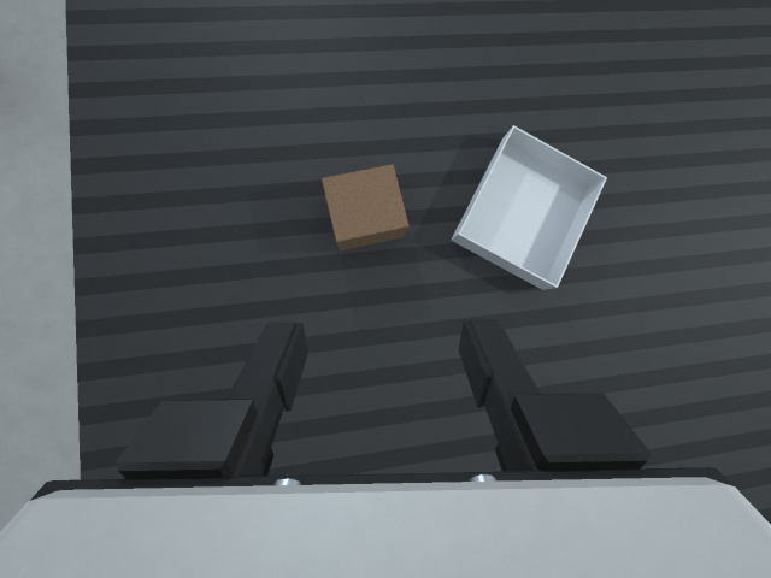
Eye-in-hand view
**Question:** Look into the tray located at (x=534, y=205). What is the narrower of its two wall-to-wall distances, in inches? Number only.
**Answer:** 5

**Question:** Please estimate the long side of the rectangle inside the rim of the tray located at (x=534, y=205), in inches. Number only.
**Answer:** 5

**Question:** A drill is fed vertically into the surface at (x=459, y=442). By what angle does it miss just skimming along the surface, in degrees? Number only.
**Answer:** 90

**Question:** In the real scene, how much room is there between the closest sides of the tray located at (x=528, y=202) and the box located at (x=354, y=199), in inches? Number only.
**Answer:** 2

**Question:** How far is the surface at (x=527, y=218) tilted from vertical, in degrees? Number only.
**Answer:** 90

